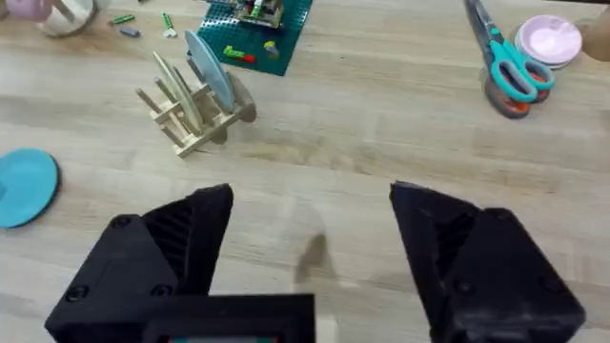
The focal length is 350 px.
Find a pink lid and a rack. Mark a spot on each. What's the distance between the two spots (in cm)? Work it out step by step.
Pink lid: at (548, 40), depth ≈ 48.6 cm
Rack: at (191, 120), depth ≈ 44.2 cm
Difference in the image plane ≈ 49.8 cm
Depth difference = 48.6 − 44.2 = 4.4 cm
Straight-line distance = √(difference in the image plane² + depth difference²) = √(49.8² + 4.4²) = 50.0 cm
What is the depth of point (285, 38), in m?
0.539
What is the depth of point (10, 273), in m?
0.455
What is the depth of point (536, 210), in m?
0.426
